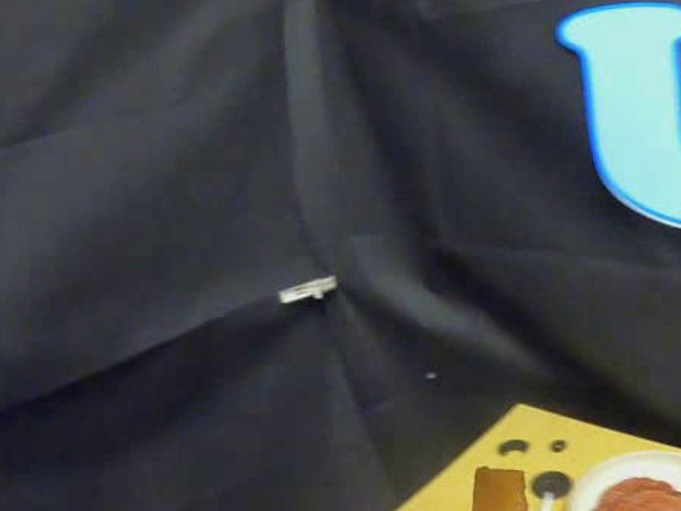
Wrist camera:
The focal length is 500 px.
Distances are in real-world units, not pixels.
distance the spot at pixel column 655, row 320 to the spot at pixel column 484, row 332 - 29.1 centimetres.
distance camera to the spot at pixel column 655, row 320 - 50.1 centimetres.
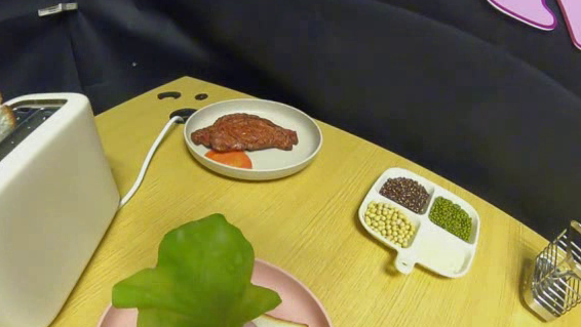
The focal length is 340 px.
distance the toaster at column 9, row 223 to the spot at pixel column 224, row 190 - 25.6 centimetres.
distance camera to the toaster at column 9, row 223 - 16.0 centimetres.
